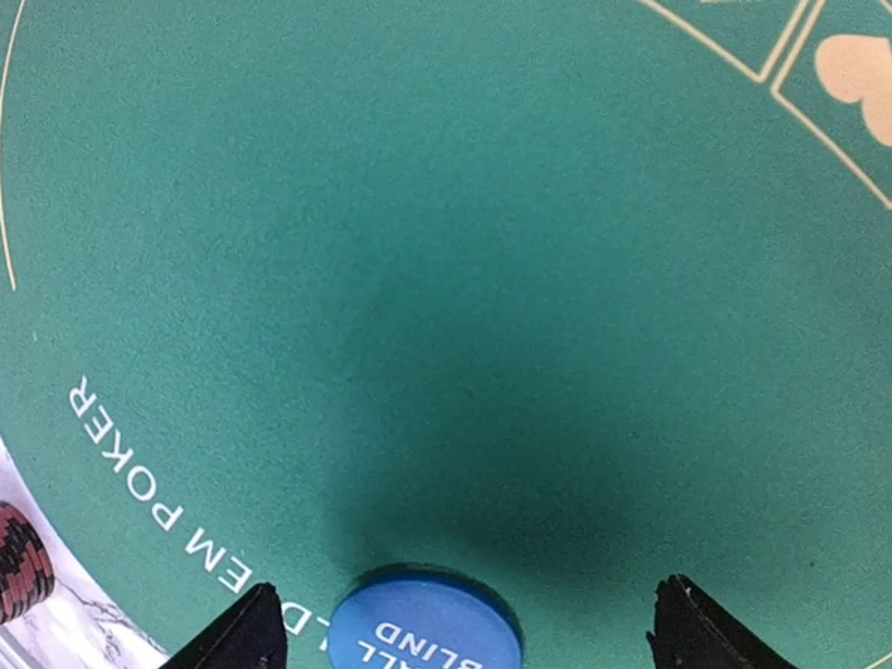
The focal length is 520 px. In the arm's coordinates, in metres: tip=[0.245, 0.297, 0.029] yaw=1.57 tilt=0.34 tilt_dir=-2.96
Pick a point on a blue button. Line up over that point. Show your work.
Blue button: at (425, 645)
Where the gripper would land: (475, 574)
Gap right in the image: about -0.012 m
Gap up in the image: about -0.020 m
Image right, in the arm's axes = (cos(yaw), sin(yaw)) = (cos(1.57), sin(1.57)) = (0.001, 1.000)
Image up, in the arm's axes = (-sin(yaw), cos(yaw)) = (-1.000, 0.001)
Move = gap right * image right + gap up * image up = -0.012 * (0.001, 1.000) + (-0.020) * (-1.000, 0.001) = (0.020, -0.012) m
New position = tip + move = (0.245, 0.297) + (0.020, -0.012) = (0.265, 0.285) m
Distance to move = sqrt(0.020^2 + (-0.012)^2) = 0.023 m
Already lined up (within 0.02 m)? 0.023 >= 0.02, so no
